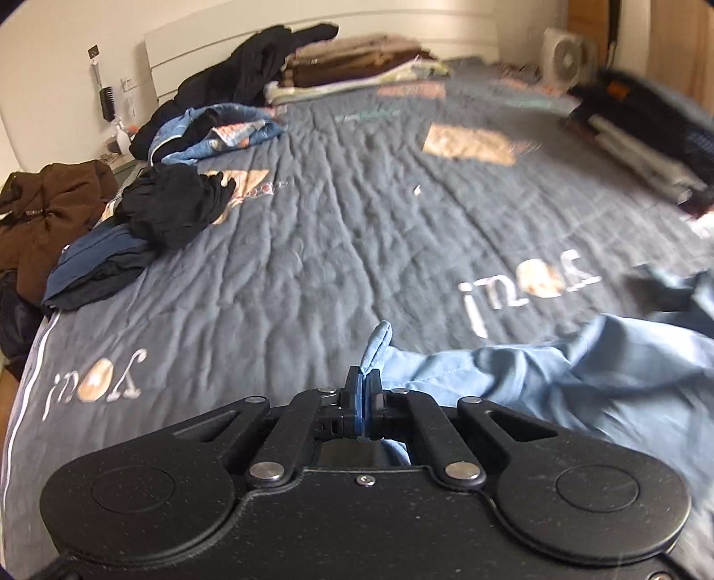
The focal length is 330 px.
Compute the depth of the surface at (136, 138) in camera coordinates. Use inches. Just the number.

37

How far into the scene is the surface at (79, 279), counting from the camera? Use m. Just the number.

0.40

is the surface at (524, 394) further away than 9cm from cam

yes

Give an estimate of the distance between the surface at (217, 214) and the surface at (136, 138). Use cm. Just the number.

88

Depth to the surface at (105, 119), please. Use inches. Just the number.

45

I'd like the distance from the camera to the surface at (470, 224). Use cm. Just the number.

44

